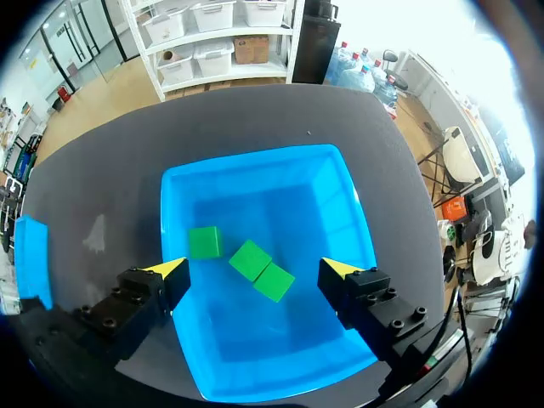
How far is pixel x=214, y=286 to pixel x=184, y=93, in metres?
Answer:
A straight line from pixel x=214, y=286 to pixel x=184, y=93 would be 1.549 m long.
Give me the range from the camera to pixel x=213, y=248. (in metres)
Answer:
The photo places pixel x=213, y=248 at a depth of 0.171 m.
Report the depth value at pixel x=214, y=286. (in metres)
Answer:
The camera sees pixel x=214, y=286 at a depth of 0.176 m.
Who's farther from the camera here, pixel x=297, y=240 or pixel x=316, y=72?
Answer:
Given pixel x=297, y=240 and pixel x=316, y=72, the farther one from the lens is pixel x=316, y=72.
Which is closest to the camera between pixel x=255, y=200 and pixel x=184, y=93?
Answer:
Of pixel x=255, y=200 and pixel x=184, y=93, the one in front from the camera's view is pixel x=255, y=200.
